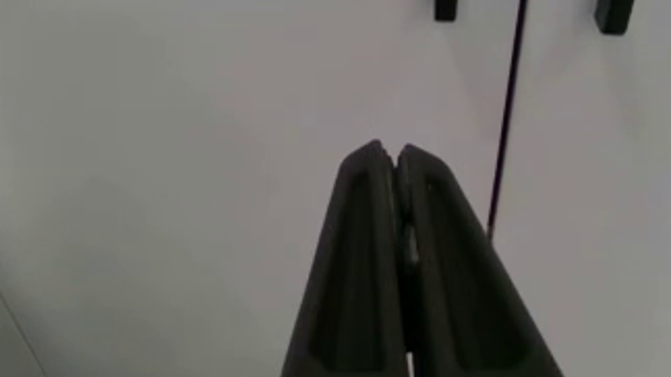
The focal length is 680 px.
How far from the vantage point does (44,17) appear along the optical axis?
0.383 metres

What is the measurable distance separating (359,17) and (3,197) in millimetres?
300

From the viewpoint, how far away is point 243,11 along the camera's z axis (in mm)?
365

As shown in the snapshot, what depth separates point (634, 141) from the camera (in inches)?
15.28

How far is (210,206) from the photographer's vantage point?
465 mm

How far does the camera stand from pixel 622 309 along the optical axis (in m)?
0.482

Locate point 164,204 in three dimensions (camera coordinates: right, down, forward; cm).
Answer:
(-11.8, 1.1, 46.9)

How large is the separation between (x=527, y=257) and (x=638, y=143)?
112mm

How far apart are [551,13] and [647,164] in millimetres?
119

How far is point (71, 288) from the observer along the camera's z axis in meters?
0.548

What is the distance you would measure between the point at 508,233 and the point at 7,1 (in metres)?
0.337

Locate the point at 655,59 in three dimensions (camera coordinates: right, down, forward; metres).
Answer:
(0.170, -0.069, 0.352)

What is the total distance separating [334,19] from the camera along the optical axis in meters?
0.361

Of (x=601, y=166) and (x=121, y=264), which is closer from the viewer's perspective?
(x=601, y=166)

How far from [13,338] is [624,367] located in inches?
20.74

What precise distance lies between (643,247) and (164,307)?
36.3 cm

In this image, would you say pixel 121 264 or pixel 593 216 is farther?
pixel 121 264

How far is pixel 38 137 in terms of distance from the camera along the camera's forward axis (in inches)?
17.48

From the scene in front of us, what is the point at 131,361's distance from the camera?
60.8cm

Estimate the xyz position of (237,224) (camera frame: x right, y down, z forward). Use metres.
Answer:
(-0.069, 0.026, 0.474)
